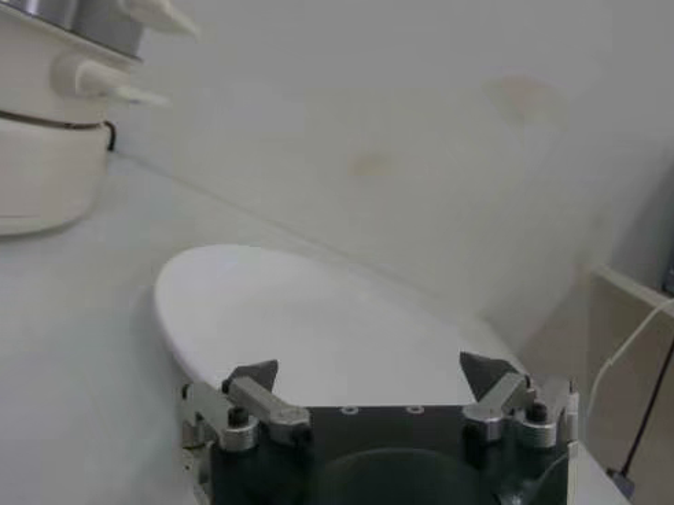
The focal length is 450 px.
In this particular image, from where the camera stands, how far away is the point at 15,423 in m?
0.20

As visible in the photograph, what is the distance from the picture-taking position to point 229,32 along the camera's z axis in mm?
619

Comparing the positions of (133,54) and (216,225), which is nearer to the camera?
(133,54)

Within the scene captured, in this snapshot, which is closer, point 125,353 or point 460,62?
point 125,353

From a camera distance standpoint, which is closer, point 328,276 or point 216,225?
point 328,276

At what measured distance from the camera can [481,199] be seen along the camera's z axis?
0.69 m

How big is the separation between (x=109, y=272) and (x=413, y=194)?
0.45 m

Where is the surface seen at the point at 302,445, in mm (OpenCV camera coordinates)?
(-11, 62, 143)

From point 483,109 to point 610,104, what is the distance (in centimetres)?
18.9

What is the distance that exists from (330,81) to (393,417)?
566 millimetres

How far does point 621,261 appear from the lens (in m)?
0.72

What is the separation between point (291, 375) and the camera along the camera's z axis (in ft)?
1.03

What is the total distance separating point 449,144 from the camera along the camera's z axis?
0.66 metres

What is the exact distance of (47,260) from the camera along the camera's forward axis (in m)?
0.33

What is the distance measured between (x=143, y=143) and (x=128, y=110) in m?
0.05

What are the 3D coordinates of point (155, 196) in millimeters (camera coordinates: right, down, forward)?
(-223, -68, 564)

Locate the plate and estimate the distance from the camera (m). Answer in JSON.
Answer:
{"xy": [320, 323], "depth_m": 0.414}

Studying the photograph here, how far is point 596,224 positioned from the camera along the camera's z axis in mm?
699
